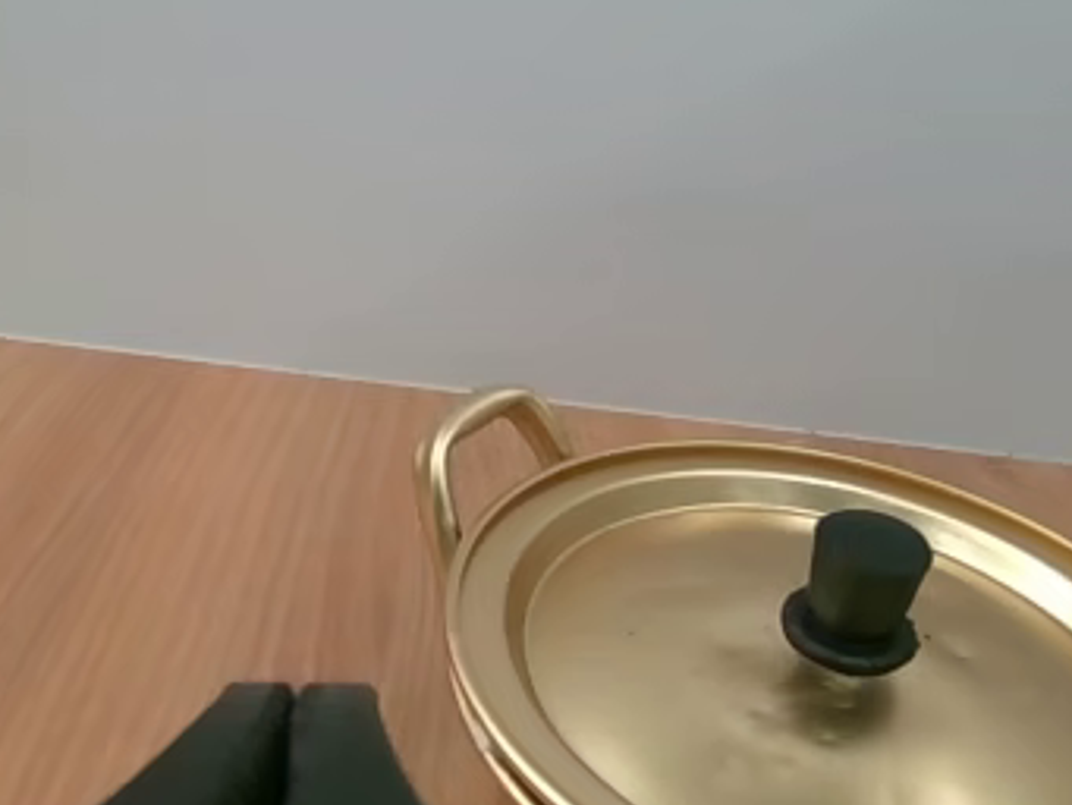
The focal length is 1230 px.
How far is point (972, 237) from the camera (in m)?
0.456
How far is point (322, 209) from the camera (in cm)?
47.5
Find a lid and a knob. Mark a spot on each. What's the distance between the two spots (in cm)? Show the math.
Lid: pixel (976, 762), depth ≈ 23.2 cm
Knob: pixel (859, 589), depth ≈ 24.2 cm
Offset in the image plane ≈ 3.7 cm
Depth offset = 24.2 - 23.2 = 1.0 cm
Distance = sqrt(offset in the image plane^2 + depth offset^2) = sqrt(3.7^2 + 1.0^2) = 3.8 cm
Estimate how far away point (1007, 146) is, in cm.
43.8
